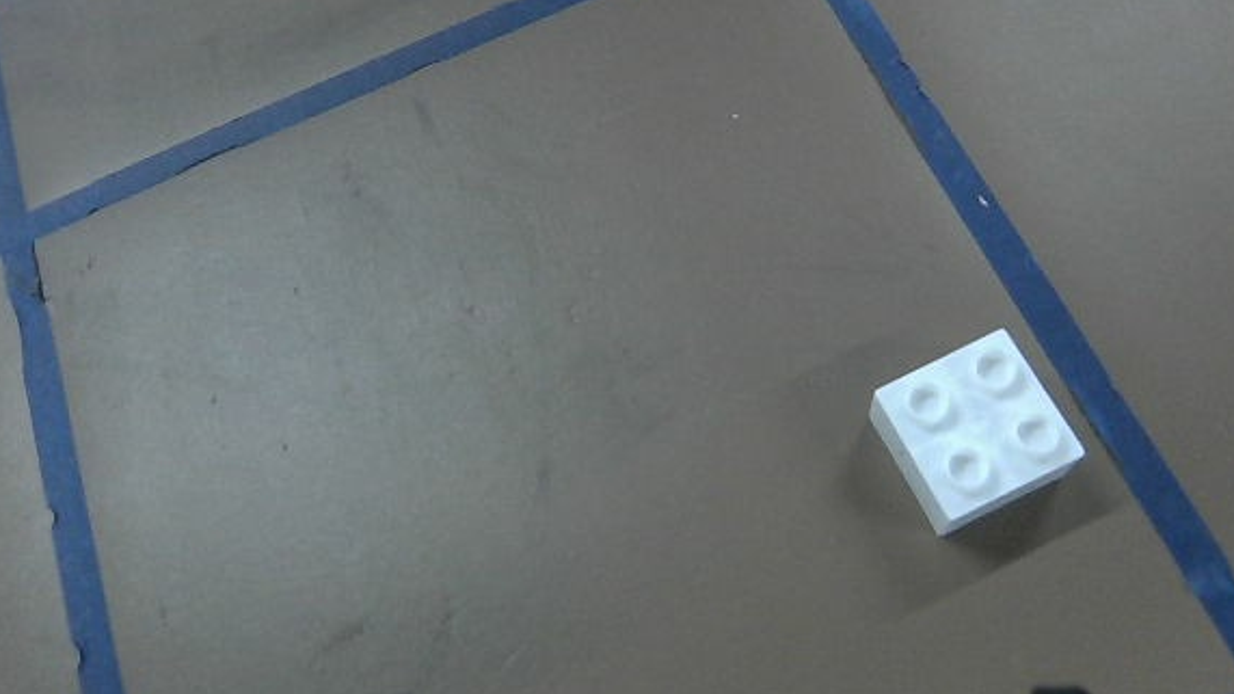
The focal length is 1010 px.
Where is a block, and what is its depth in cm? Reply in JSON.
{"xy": [973, 431], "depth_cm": 21.0}
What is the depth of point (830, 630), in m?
0.22
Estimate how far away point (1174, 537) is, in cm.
21.7
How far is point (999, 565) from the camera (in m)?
0.22
